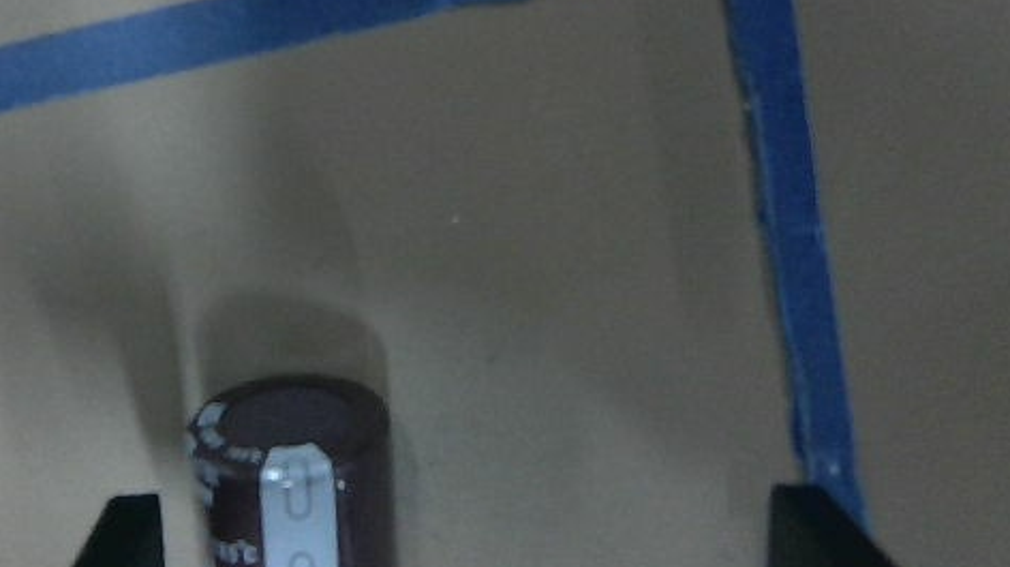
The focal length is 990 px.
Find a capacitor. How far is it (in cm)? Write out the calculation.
Location: (292, 448)
Edges: (208, 527), (389, 519)
Apparent span = √((389 − 208)² + (527 − 519)²) = 181 px
True span ≈ 2.7 cm
Distance = focal length × true span / apparent span = 990 × 2.7 / 181 = 14.8 cm
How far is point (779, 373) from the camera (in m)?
0.157
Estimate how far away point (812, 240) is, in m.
0.152
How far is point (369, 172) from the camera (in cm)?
15.4
